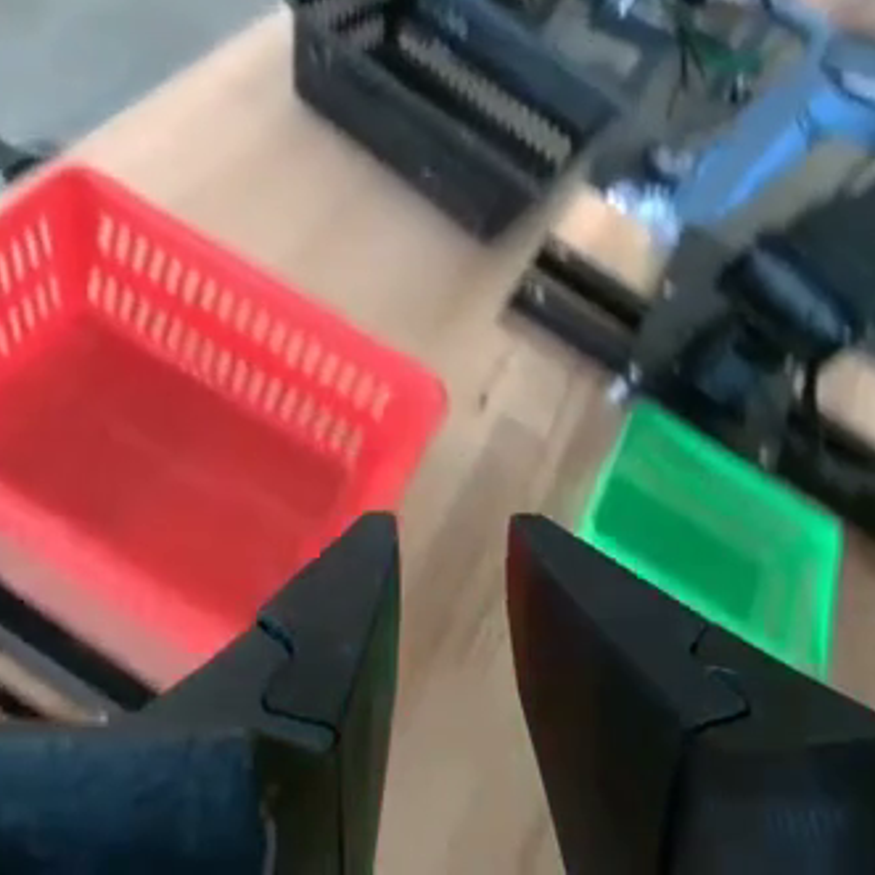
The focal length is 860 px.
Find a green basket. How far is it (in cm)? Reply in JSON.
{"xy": [715, 532], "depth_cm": 56.2}
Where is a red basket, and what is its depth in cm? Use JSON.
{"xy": [99, 381], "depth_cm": 31.4}
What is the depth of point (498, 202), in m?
0.407
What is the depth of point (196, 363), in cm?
32.5
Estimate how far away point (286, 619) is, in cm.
7.4
